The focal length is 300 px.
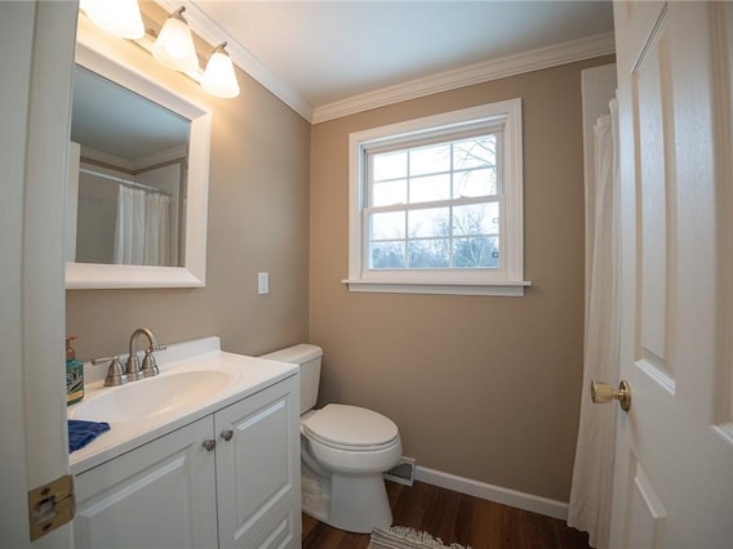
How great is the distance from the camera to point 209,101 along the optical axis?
136 cm

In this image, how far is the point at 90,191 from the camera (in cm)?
99

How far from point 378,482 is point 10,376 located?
1496 mm

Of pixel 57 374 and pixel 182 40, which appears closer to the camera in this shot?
pixel 57 374

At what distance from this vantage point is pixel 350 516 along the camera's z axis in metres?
1.40

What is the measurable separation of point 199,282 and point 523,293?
155 cm

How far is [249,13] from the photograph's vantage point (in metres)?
1.28

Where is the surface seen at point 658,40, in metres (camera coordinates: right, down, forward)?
(0.50, -0.40, 0.53)

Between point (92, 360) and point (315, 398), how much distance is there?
1101 mm

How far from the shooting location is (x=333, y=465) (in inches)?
53.6

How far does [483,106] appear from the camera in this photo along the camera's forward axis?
1.64 metres

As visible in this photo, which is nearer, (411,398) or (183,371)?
(183,371)

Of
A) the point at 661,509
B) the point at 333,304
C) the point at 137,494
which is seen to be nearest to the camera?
the point at 661,509

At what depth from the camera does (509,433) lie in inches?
62.5

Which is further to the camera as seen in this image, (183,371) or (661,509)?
(183,371)

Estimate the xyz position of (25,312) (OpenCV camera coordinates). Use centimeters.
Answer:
(-37, 4, 32)

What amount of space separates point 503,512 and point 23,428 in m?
1.91

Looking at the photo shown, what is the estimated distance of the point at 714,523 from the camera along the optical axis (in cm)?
37

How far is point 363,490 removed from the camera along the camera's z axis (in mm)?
1409

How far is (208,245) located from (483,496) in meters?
1.89

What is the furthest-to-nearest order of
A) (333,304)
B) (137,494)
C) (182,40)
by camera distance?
(333,304) > (182,40) > (137,494)

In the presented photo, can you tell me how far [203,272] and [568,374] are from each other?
1.77m

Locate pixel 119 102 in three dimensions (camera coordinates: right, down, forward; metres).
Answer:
(-0.88, -0.61, 1.06)
